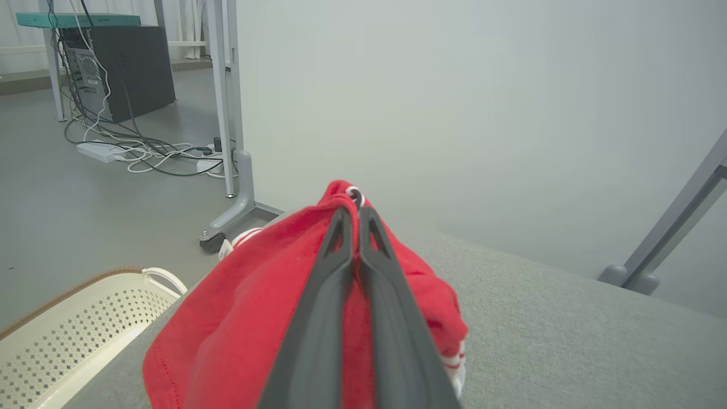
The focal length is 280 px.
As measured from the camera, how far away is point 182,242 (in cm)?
80.9

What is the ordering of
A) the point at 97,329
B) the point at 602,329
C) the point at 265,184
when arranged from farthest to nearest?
the point at 265,184 → the point at 97,329 → the point at 602,329

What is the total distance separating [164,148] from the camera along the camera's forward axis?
4.092 ft

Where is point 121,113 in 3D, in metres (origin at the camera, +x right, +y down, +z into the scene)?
(-1.237, -0.430, 1.379)

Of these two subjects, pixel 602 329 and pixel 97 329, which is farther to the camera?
pixel 97 329

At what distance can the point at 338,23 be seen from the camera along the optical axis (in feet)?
1.852

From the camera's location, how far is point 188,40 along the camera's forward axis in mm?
2517

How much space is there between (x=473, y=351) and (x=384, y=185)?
1.604ft

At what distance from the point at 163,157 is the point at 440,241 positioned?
50.64 inches

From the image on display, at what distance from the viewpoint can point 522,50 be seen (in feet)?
1.574

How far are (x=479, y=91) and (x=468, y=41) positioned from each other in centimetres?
9.1

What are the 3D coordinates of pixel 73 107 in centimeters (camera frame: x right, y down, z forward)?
(-155.5, -48.2, 141.4)

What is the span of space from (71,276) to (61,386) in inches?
13.38

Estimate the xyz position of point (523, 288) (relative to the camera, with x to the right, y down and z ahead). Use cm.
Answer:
(18.4, 10.5, 31.4)

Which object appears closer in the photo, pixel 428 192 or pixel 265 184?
pixel 428 192

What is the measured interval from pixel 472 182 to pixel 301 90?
1.468ft

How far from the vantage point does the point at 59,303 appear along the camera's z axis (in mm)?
466

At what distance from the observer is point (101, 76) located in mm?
1242

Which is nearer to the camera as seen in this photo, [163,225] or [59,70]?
[163,225]

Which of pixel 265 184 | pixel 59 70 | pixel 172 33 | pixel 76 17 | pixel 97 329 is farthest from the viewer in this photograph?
pixel 172 33

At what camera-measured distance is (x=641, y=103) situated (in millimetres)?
451

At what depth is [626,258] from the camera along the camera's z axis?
22.39 inches

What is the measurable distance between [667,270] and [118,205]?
1.518 m
